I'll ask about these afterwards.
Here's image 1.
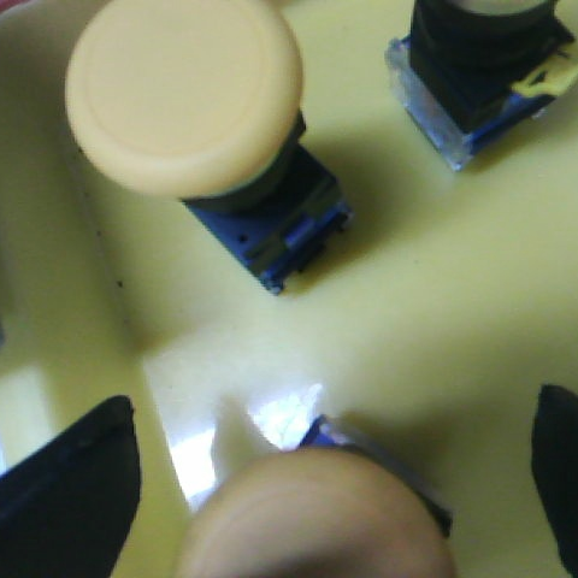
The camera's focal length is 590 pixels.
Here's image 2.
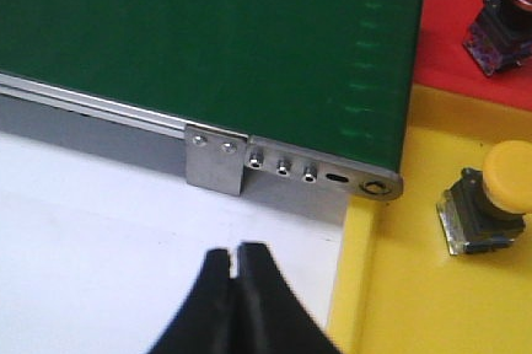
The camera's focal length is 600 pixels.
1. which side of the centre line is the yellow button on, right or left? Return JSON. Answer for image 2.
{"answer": "right"}
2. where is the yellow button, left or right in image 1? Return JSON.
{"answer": "left"}
